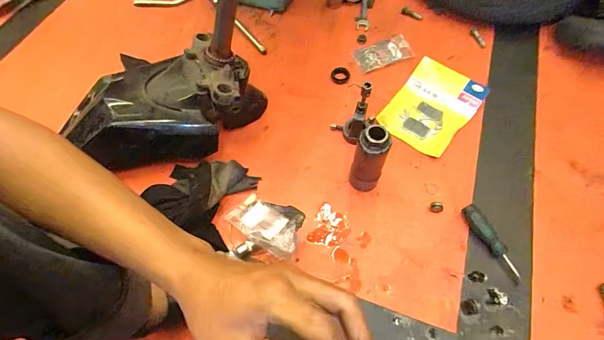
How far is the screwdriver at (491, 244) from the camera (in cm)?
52.2
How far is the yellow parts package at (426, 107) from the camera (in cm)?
65.4
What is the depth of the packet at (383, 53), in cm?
73.4
